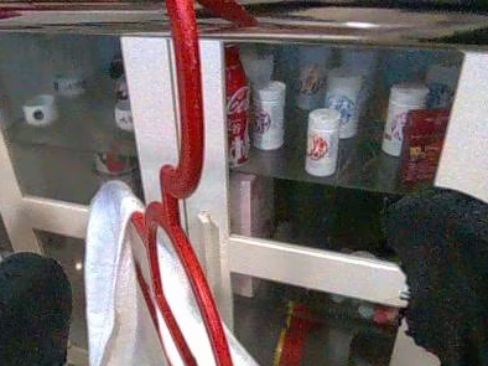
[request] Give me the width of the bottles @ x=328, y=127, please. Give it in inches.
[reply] 1.6 inches
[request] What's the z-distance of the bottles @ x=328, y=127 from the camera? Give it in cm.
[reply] 66.8 centimeters
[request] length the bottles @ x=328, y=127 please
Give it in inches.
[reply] 3.7 inches
